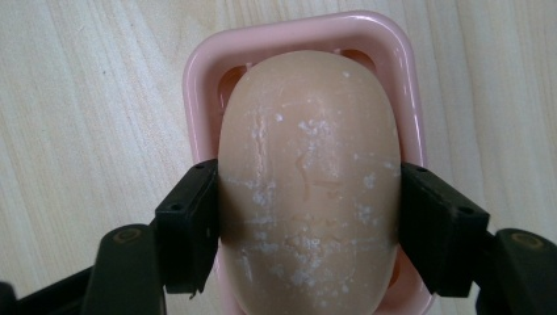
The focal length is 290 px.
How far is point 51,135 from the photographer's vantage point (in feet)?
0.445

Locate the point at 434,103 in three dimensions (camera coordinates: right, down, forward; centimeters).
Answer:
(7.5, -2.6, 13.6)

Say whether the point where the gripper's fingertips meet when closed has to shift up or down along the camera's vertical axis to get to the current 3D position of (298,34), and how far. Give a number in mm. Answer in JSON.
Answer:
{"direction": "up", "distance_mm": 50}

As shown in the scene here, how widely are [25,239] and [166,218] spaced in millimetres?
128

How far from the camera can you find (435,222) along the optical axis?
70 mm

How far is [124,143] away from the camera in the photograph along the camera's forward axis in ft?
0.447

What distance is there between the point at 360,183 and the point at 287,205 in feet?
0.065

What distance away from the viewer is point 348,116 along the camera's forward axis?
0.073 metres

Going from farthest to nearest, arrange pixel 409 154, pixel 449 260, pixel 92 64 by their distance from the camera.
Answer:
pixel 92 64 → pixel 409 154 → pixel 449 260

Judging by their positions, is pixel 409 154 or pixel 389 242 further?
pixel 409 154

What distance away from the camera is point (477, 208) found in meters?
0.066

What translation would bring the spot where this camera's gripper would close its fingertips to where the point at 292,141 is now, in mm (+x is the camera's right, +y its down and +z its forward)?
(-5, -11, -40)

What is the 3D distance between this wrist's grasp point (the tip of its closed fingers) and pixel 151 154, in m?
0.074

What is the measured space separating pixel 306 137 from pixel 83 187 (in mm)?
123

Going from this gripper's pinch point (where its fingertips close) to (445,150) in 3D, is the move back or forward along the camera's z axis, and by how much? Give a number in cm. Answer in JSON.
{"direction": "forward", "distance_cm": 2.6}

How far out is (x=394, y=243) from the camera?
0.082m

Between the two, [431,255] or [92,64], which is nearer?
[431,255]

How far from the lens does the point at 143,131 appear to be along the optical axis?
13.6 centimetres

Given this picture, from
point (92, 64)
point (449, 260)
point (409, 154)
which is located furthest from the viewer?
point (92, 64)

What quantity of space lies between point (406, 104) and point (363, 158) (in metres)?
0.044

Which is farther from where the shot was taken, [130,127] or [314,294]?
[130,127]

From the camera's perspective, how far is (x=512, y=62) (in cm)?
13.4

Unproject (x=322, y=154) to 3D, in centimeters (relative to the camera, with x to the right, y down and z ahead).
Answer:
(1.1, -0.1, 7.2)

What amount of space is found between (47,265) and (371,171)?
0.162m

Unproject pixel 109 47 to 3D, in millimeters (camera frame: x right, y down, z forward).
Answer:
(-78, -51, 132)

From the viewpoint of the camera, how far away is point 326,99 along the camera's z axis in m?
0.073

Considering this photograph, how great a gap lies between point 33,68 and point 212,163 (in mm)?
109
